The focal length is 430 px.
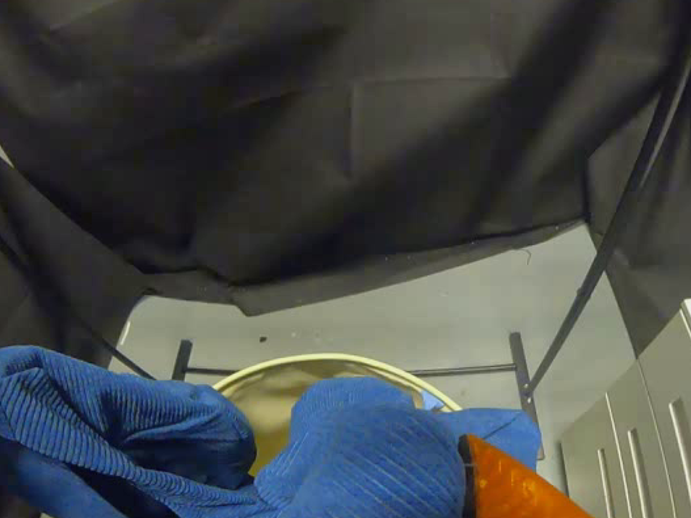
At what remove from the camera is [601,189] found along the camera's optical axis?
94.6cm

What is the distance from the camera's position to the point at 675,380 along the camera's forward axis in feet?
0.987

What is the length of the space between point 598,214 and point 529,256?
0.244 m

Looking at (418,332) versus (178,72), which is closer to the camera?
(178,72)

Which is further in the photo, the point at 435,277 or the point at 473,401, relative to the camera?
the point at 435,277

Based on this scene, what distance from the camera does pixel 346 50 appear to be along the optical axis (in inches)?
26.43

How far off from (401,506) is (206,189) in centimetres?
88.4

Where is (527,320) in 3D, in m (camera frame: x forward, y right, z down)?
(0.931, 0.432, 0.172)

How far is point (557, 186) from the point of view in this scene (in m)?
0.939

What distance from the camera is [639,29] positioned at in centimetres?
59.7

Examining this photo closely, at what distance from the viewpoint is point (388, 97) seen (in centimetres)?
74.2

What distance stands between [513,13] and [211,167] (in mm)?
685

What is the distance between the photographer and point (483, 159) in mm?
855

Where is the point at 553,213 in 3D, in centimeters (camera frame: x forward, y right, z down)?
(101.2, 54.9, -14.1)

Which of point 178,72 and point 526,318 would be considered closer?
point 178,72

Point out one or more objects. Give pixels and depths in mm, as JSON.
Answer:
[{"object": "black rack pole", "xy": [645, 152], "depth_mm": 289}]

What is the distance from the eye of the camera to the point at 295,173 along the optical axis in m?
0.862

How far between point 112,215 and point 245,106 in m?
0.458
